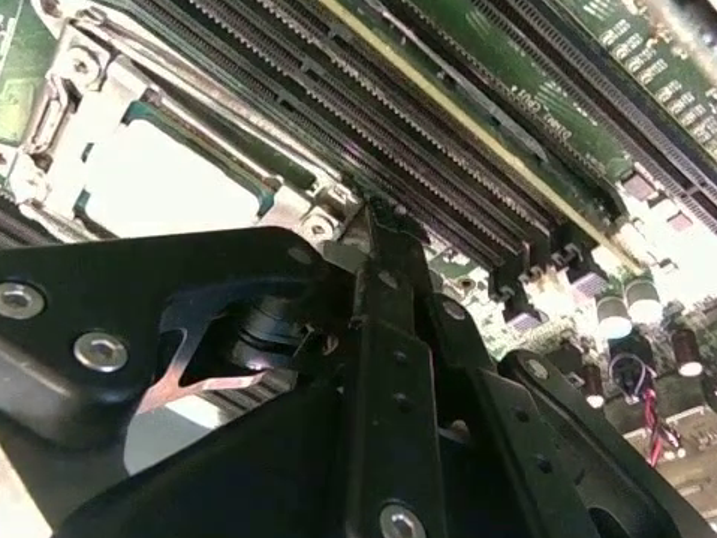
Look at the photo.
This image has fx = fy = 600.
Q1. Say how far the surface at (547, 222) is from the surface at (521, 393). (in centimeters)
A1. Looks like 6.2 cm.

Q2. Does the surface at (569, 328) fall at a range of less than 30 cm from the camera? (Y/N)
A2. Y

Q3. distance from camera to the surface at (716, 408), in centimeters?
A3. Estimated at 16.7 cm.

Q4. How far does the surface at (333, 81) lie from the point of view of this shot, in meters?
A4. Estimated at 0.133 m.

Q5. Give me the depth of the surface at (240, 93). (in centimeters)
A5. Roughly 14.0 cm from the viewpoint.

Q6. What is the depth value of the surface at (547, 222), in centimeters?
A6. That's 14.6 cm.

